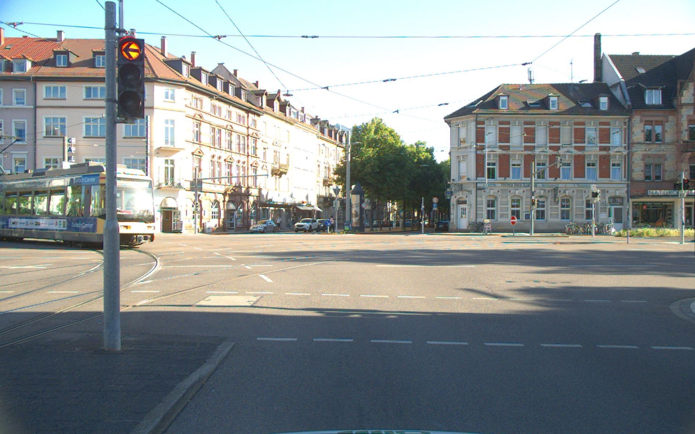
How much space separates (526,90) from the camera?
6199 centimetres

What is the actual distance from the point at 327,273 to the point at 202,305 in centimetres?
552

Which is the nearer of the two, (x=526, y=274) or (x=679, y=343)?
(x=679, y=343)

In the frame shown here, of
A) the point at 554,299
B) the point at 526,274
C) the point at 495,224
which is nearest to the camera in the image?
the point at 554,299

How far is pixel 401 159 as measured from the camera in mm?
69652

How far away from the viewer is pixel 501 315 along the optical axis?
8908 millimetres

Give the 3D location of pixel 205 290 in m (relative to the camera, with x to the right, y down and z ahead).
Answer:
(-2.74, 1.38, 10.88)

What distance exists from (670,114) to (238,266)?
55797 mm

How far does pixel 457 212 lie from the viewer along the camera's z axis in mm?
59569

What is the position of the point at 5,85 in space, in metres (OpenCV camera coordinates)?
(-33.84, -11.91, 56.84)

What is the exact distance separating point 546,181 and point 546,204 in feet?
7.56

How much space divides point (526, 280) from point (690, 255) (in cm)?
1131

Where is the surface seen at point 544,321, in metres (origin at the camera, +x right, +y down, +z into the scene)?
(2.83, 1.52, 8.63)

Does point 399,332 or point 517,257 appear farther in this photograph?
point 517,257

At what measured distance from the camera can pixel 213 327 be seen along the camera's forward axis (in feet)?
24.6

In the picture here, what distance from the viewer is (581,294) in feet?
37.5

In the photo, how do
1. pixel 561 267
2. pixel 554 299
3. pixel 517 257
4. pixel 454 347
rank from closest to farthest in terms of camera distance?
pixel 454 347, pixel 554 299, pixel 561 267, pixel 517 257

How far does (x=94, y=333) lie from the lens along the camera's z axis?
276 inches

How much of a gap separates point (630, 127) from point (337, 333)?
58.7m

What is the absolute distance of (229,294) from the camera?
413 inches

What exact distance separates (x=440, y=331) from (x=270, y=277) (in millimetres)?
6450

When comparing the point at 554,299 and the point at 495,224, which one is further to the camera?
the point at 495,224

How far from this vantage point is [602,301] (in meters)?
10.6
